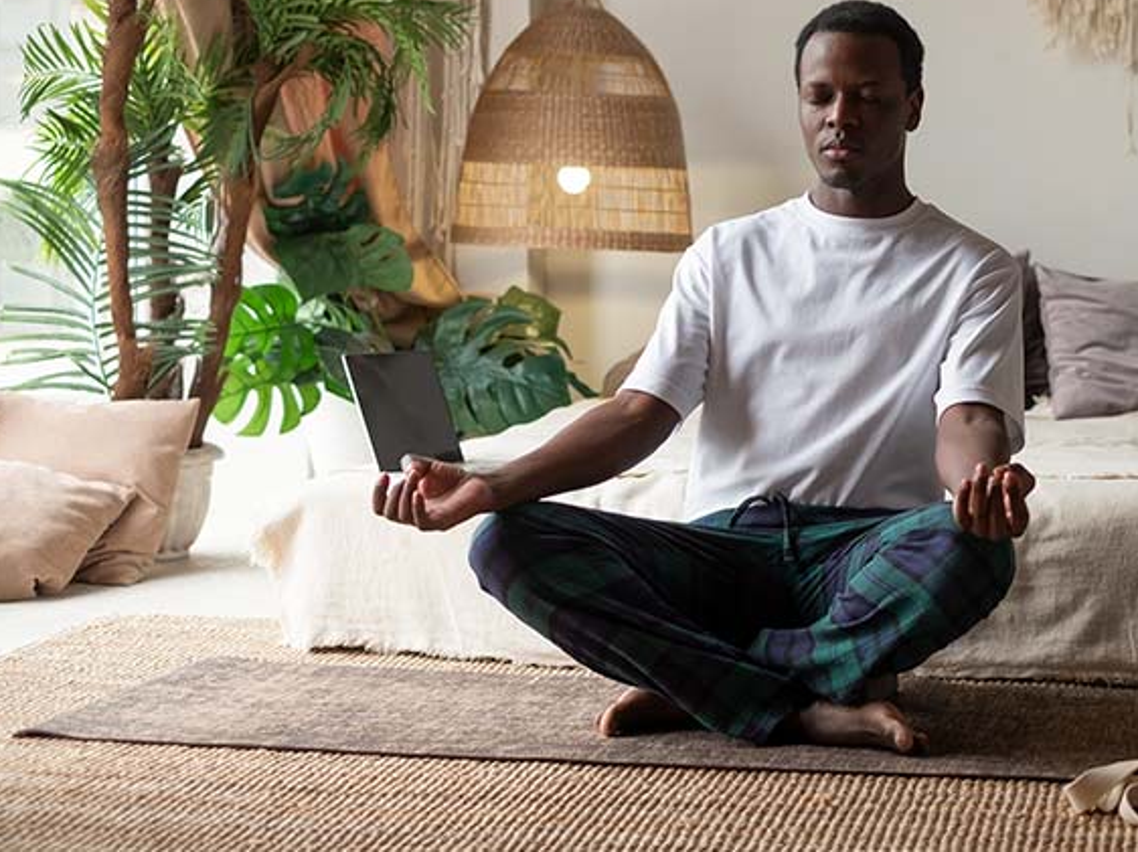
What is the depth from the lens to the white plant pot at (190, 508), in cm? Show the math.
Edges: (205, 443), (177, 559)
Real span parallel to the image plane ≈ 26.0 cm
Span in the image = √((205 - 177)² + (559 - 443)²) = 119 px
Focal length ≈ 2130 px
Distance = focal length × real span / span in the image = 2130 × 26.0 / 119 = 465.4 cm
